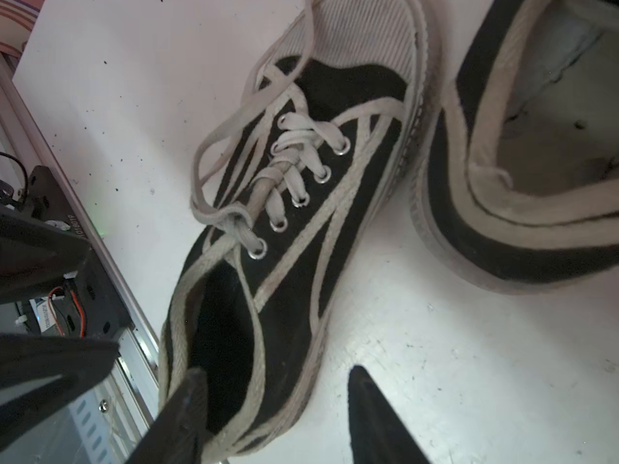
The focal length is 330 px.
Pushing the shoe at (x=577, y=126) in a straight line until it touches the white shoelace at (x=296, y=146): which way does the shoe at (x=577, y=126) travel in the camera's view, right or left?
[A] left
[B] right
[A]
Spin the picture half a turn in its own plane. Which side of the shoe at (x=577, y=126) is the white shoelace at (x=296, y=146) on then, left or right?
[A] right
[B] left
[A]
